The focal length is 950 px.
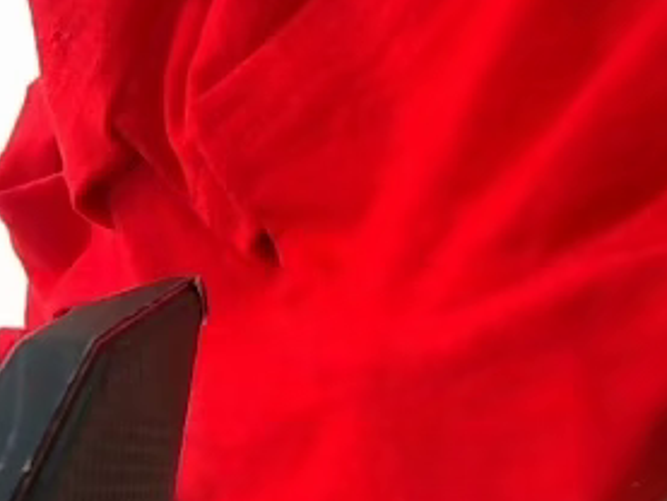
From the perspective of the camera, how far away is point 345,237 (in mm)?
149

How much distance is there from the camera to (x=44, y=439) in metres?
0.066

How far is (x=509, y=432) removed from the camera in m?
0.109

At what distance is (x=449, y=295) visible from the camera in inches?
4.56

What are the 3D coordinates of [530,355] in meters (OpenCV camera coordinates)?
(0.022, 0.012, 0.105)

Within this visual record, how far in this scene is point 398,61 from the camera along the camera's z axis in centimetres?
13.9

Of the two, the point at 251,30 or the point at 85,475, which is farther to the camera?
the point at 251,30

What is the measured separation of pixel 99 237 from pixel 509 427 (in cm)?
12.6

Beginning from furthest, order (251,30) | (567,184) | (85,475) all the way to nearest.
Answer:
(251,30) → (567,184) → (85,475)

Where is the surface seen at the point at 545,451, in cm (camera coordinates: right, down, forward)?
(2.4, 2.3, 10.5)

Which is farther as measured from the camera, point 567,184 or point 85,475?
point 567,184

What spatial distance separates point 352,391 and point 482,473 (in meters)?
0.027

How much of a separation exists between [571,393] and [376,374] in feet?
0.107

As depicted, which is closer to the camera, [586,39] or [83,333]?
[83,333]

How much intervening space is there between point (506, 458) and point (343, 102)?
0.062m

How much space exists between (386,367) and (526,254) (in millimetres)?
28

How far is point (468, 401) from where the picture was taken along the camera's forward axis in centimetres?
11.4

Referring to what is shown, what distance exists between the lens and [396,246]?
134 mm

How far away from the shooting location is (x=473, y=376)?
11.2 centimetres

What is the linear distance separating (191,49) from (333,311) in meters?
0.066

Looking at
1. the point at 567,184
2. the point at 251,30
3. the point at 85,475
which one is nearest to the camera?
the point at 85,475

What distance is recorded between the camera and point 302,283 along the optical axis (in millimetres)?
154

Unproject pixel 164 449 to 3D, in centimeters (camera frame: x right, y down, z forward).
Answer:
(-1.5, 1.8, 8.9)
